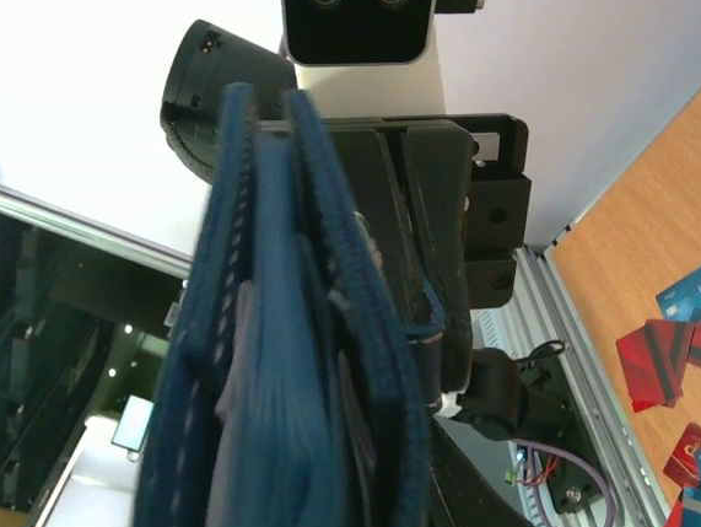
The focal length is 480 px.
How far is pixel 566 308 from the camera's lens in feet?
2.11

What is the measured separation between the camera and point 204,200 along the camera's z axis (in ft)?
2.47

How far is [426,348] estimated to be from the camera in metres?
0.09

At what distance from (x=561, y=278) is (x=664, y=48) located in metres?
0.31

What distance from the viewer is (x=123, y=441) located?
11.118ft

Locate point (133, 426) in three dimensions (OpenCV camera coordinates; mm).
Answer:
(-1555, 1169, 3435)

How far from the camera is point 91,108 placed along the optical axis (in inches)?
26.00

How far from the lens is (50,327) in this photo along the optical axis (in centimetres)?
394.5

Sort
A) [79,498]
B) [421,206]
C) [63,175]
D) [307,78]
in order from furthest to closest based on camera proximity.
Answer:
[79,498] → [63,175] → [307,78] → [421,206]

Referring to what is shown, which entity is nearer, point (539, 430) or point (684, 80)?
point (539, 430)

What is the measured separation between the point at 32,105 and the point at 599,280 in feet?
2.62

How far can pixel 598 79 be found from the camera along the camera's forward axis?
2.038 feet

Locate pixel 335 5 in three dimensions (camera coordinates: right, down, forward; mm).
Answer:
(-4, -72, 133)

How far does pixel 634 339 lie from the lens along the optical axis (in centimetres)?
52.3

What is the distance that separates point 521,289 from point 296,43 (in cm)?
67.4

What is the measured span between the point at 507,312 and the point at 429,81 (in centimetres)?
65.1

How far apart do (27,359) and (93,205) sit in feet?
13.14

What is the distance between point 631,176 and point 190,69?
1.939ft

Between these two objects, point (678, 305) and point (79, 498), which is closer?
point (678, 305)

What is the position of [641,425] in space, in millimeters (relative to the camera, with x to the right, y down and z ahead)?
(289, 161, 480)

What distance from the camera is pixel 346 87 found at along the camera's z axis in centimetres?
15.7

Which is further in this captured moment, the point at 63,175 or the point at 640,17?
the point at 63,175

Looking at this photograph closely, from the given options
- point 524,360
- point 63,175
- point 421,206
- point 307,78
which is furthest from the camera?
point 63,175
